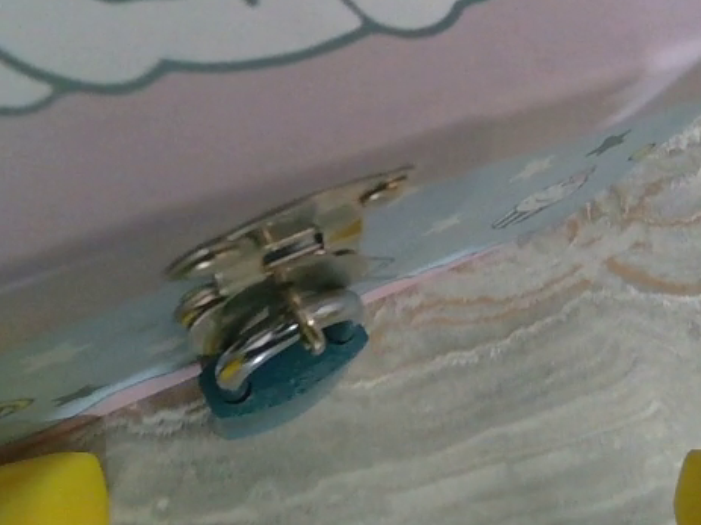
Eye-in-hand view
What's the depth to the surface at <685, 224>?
~13.9 centimetres.

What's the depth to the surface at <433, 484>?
~10.8 centimetres.

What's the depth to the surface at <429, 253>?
~10.1 centimetres.

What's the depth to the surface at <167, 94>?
~4.4 centimetres.

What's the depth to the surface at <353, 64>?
~4.7 centimetres.

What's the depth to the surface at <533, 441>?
~11.4 centimetres.

